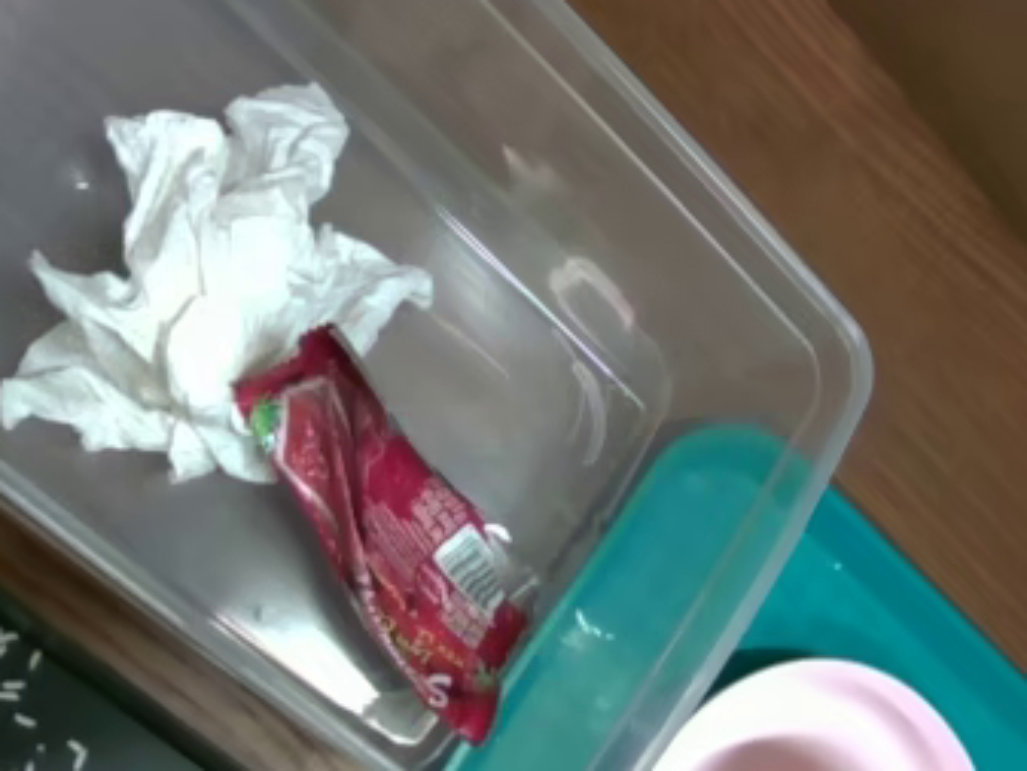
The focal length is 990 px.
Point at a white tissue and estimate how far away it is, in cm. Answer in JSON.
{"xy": [239, 281], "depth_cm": 27.6}
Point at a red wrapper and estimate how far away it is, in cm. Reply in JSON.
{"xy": [400, 531], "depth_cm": 31.0}
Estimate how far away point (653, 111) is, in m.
0.27
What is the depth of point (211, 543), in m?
0.32
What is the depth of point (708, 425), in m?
0.38
